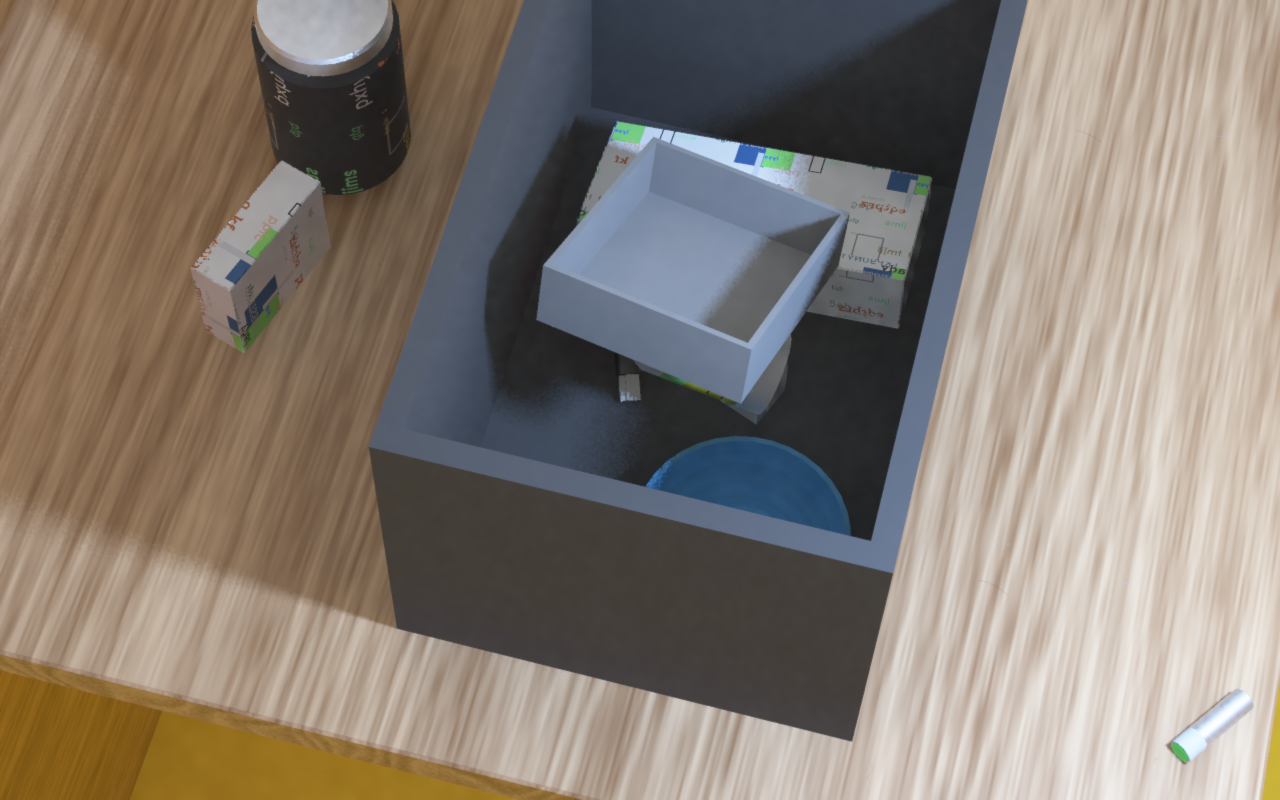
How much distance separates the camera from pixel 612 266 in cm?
143.8

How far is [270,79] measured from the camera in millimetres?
1522

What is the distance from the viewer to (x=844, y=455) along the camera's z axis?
1.53m

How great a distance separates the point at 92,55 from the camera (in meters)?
1.66

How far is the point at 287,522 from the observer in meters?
1.51

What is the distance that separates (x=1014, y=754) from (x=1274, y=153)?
17.25 inches

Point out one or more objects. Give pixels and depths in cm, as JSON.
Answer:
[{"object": "plug", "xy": [627, 378], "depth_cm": 153.6}, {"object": "box", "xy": [261, 256], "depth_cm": 150.9}]

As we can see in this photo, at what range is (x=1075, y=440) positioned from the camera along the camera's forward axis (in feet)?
5.05

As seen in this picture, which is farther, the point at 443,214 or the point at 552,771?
the point at 443,214

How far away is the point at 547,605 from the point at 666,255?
205 mm

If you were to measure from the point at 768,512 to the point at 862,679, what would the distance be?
0.16 metres

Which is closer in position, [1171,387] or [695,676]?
[695,676]

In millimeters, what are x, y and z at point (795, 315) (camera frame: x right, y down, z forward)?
(83, -45, 1413)

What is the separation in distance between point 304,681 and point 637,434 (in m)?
0.24

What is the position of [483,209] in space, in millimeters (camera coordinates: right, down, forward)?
(-80, -98, 1360)

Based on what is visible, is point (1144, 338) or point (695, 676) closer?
point (695, 676)

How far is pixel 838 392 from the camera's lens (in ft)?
5.08

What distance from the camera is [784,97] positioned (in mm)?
1582
